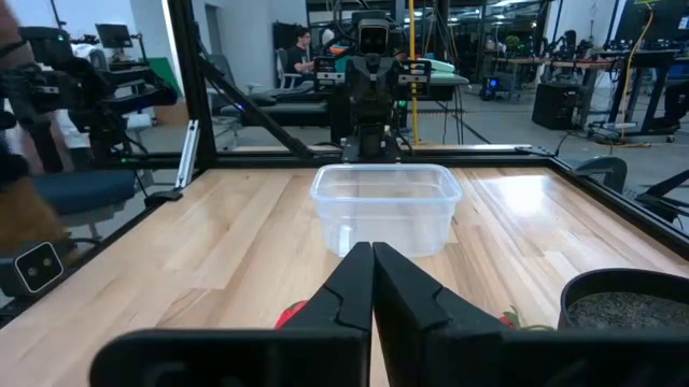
- the plant pot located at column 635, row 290 left-right relation to gripper: right
- approach-axis distance from fingertips to the plant pot: 9.5 centimeters
- the plant pot vertical alignment error from the gripper's centerline, hand camera: 8.2 centimeters down
